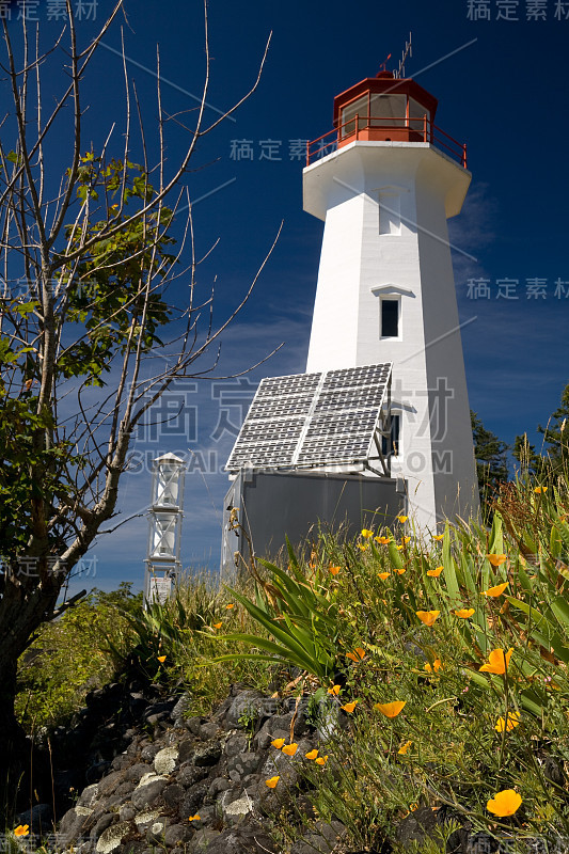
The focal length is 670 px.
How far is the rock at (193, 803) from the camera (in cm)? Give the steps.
Endpoints: (201, 782), (183, 819)
True size: about 26.0 cm
Size in pixels = sqrt((201 - 183)^2 + (819 - 782)^2) = 41 px
Depth = focal length * true size / size in pixels = 670 * 26.0 / 41 = 424.9 cm
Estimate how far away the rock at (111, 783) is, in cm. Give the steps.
Endpoints: (124, 771), (98, 798)
True size: about 28.2 cm
Size in pixels = sqrt((124 - 98)^2 + (798 - 771)^2) = 37 px
Depth = focal length * true size / size in pixels = 670 * 28.2 / 37 = 510.6 cm
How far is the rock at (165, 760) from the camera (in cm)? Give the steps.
Endpoints: (165, 747), (165, 774)
True size: about 19.4 cm
Size in pixels = 774 - 747 = 27 px
Depth = focal length * true size / size in pixels = 670 * 19.4 / 27 = 481.4 cm
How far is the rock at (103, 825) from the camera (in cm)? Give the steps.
Endpoints: (113, 813), (90, 838)
True size: about 22.2 cm
Size in pixels = sqrt((113 - 90)^2 + (838 - 813)^2) = 34 px
Depth = focal length * true size / size in pixels = 670 * 22.2 / 34 = 437.5 cm
